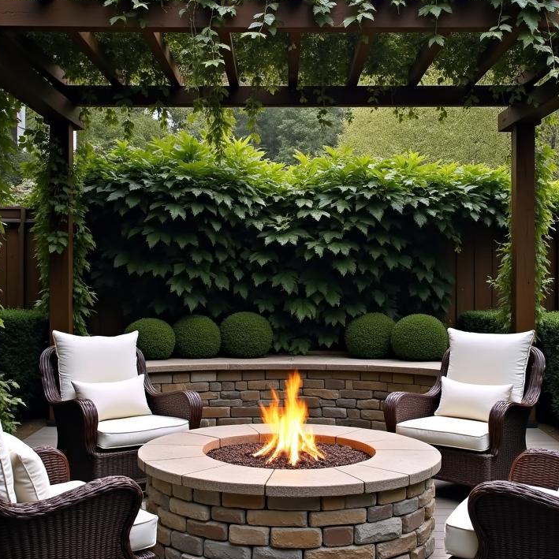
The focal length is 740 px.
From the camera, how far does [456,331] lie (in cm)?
525

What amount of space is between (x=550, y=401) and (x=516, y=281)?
1236mm

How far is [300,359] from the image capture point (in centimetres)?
718

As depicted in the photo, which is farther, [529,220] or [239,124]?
[239,124]

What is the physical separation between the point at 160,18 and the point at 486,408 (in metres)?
3.20

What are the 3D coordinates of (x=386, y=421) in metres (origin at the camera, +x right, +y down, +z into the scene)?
(0.71, 0.94, 4.86)

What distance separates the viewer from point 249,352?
7.21 m

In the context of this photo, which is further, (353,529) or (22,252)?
(22,252)

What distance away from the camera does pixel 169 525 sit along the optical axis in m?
3.47

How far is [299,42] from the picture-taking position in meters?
5.02

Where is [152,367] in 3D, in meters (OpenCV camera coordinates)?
(-1.13, 0.79, 6.57)

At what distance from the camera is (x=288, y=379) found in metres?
6.85

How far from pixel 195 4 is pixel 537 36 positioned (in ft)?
6.66

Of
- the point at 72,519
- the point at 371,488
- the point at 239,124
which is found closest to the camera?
the point at 72,519

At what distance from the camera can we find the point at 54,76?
19.0 ft

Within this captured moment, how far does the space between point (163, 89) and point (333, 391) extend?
3.09m

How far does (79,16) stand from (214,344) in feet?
11.7

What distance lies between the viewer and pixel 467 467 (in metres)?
4.50

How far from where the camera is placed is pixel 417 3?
4.44 metres

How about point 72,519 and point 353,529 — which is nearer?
point 72,519

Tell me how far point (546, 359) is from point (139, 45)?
172 inches

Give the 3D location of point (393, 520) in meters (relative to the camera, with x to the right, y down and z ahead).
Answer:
(0.52, 1.10, 3.32)

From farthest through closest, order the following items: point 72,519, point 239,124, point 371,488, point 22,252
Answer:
1. point 239,124
2. point 22,252
3. point 371,488
4. point 72,519
